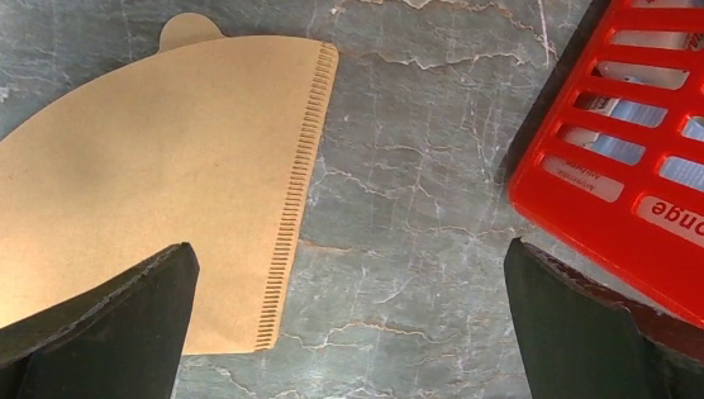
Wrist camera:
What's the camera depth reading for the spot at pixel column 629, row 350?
8.3 cm

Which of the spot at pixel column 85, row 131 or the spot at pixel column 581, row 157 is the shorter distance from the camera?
the spot at pixel column 85, row 131

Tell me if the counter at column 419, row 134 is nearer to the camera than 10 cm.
no

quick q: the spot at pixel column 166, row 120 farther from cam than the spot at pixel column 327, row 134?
no

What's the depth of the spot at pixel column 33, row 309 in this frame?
16.5 cm

